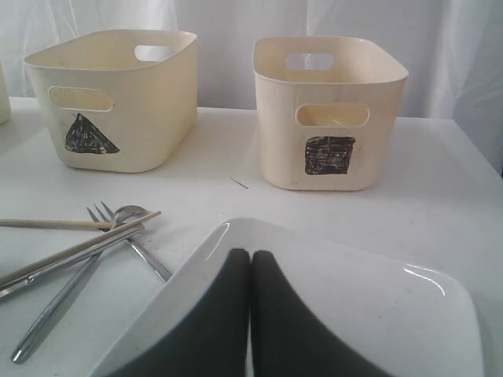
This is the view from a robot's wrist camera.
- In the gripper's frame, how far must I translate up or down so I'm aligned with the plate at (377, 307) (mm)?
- Shift 154 mm down.
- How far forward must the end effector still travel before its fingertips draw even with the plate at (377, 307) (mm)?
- Close to 171 mm.
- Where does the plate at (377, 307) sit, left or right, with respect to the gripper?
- Right, as far as I can tell.
